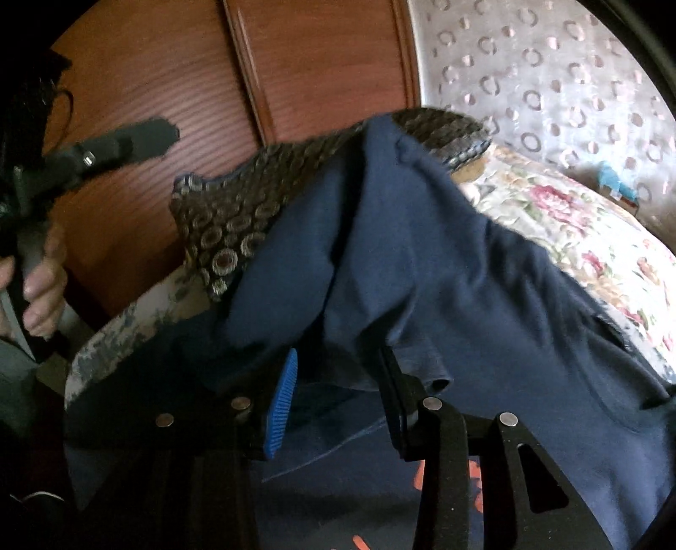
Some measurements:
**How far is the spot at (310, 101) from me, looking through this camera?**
21.8 inches

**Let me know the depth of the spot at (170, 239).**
20.2 inches

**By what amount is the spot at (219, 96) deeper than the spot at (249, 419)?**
13.8 inches

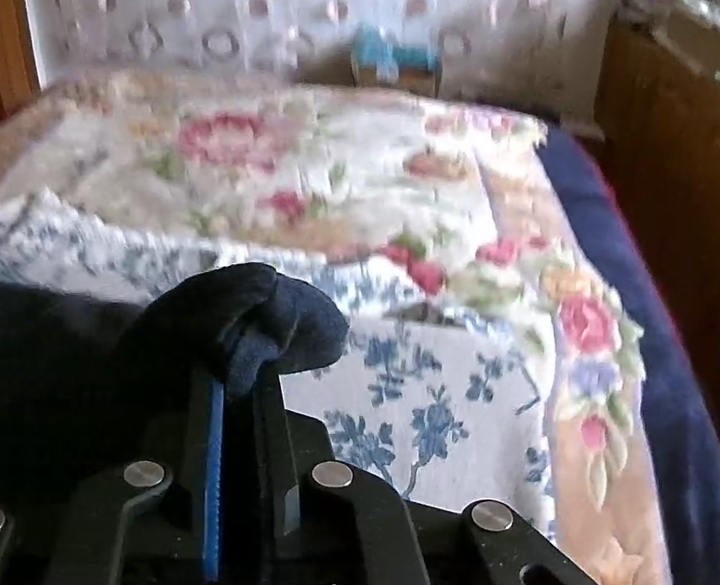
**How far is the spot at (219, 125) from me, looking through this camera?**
41.6 inches

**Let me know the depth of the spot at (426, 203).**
34.6 inches

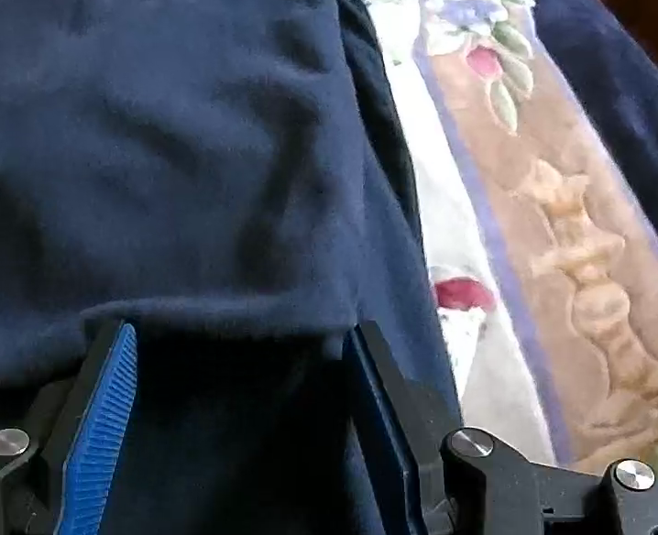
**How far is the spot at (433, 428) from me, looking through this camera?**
3.5 inches

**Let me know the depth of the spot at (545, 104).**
19.0 inches

